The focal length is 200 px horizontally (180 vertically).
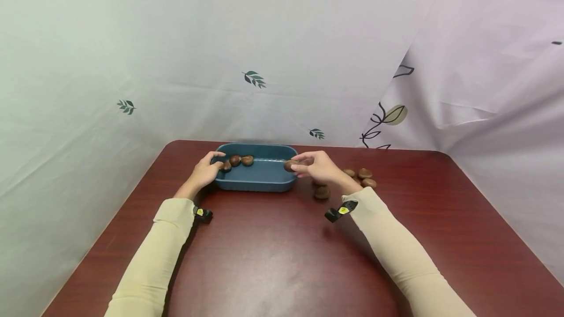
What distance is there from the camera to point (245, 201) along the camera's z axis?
21.95 inches

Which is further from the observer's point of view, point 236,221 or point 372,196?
point 236,221

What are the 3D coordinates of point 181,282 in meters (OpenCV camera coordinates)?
(-0.206, 0.269, 0.398)

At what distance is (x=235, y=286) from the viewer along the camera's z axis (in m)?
0.395

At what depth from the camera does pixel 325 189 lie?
56.0 cm

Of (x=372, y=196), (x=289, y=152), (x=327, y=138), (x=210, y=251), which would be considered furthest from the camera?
(x=327, y=138)

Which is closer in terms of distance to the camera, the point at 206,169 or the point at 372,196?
the point at 372,196

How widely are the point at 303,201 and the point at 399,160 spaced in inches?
15.20

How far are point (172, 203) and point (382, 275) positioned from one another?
476 mm

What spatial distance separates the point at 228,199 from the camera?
55.8 centimetres

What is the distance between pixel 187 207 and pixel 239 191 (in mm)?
159

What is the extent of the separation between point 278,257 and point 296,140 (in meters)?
0.412

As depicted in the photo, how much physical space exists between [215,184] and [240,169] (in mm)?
91

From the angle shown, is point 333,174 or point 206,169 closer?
point 333,174

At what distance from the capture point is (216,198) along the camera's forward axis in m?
0.555

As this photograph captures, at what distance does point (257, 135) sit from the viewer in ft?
2.306

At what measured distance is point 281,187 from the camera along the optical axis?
558 millimetres

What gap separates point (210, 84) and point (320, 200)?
18.24 inches

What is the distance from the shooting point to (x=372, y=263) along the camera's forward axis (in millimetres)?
447

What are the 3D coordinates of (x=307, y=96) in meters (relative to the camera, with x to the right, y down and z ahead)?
(0.061, -0.196, 0.573)

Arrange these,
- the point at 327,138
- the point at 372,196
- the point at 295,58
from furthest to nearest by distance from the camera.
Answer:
1. the point at 327,138
2. the point at 295,58
3. the point at 372,196

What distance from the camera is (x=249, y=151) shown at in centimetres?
63.3

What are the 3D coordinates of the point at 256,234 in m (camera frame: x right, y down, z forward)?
(-0.070, 0.198, 0.479)
